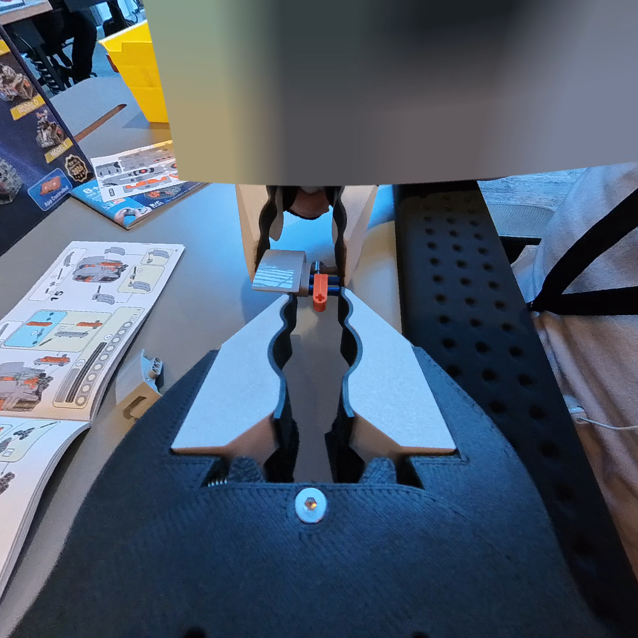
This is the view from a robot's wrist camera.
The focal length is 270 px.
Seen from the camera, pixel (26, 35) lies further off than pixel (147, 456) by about 1298 mm.
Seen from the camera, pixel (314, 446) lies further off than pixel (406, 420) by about 108 mm.
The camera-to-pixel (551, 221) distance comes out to 231 mm.
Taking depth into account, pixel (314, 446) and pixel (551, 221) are 270 mm apart.
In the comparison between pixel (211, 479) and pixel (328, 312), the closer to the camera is pixel (211, 479).
